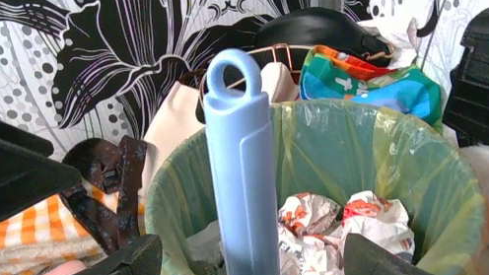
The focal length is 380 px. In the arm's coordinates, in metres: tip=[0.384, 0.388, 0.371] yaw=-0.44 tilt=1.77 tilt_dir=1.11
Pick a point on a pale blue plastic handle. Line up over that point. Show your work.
Pale blue plastic handle: pixel (243, 227)
Spot straight below the gripper: (251, 239)
Gap right in the picture ≈ -0.001 m
Gap up in the picture ≈ -0.004 m
Picture right, in the arm's axes = (cos(yaw), sin(yaw)) = (cos(-0.44), sin(-0.44)) = (0.905, -0.426)
Picture up, in the arm's axes = (-sin(yaw), cos(yaw)) = (0.426, 0.905)
Move = gap right * picture right + gap up * picture up = -0.001 * (0.905, -0.426) + (-0.004) * (0.426, 0.905) = (-0.003, -0.003) m
New position = tip + move = (0.384, 0.388) + (-0.003, -0.003) = (0.381, 0.385) m
Length of the move = sqrt((-0.003)^2 + (-0.003)^2) = 0.004 m
Lined up before moving (within 0.02 m)? 0.004 < 0.02, so yes
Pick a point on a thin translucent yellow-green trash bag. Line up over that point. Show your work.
Thin translucent yellow-green trash bag: pixel (428, 197)
Spot straight below the gripper: (251, 239)
Gap right in the picture ≈ 0.140 m
Gap up in the picture ≈ 0.149 m
Picture right, in the arm's axes = (cos(yaw), sin(yaw)) = (cos(-0.44), sin(-0.44)) = (0.905, -0.426)
Picture up, in the arm's axes = (-sin(yaw), cos(yaw)) = (0.426, 0.905)
Move = gap right * picture right + gap up * picture up = 0.140 * (0.905, -0.426) + 0.149 * (0.426, 0.905) = (0.190, 0.075) m
New position = tip + move = (0.384, 0.388) + (0.190, 0.075) = (0.574, 0.463) m
Length of the move = sqrt(0.190^2 + 0.075^2) = 0.204 m
Lined up before moving (within 0.02 m)? 0.204 >= 0.02, so no
